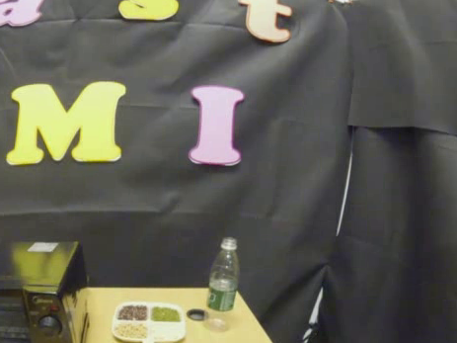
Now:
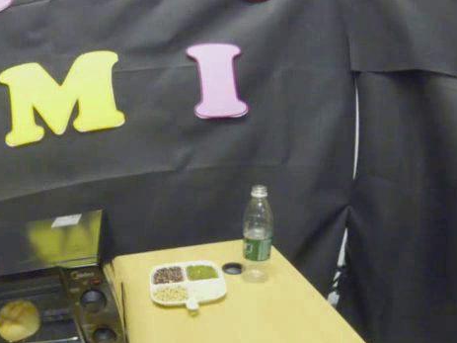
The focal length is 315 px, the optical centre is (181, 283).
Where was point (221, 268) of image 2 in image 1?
[185, 313]
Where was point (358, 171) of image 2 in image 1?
[341, 231]
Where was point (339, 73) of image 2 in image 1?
[336, 127]
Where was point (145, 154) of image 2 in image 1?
[134, 192]
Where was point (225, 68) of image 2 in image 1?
[226, 114]
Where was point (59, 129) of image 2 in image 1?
[58, 156]
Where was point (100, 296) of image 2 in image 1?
[56, 322]
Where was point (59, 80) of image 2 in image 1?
[67, 106]
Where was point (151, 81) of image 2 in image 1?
[152, 119]
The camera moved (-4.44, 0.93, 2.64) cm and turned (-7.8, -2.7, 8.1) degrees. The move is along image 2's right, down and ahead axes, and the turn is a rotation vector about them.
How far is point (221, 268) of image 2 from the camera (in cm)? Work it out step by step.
Same point in image 1: (185, 313)
Lens distortion: too large to triangulate
Depth ≈ 73.7 cm
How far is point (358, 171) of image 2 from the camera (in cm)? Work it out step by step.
Same point in image 1: (341, 231)
Lens distortion: too large to triangulate
Depth ≈ 84.3 cm
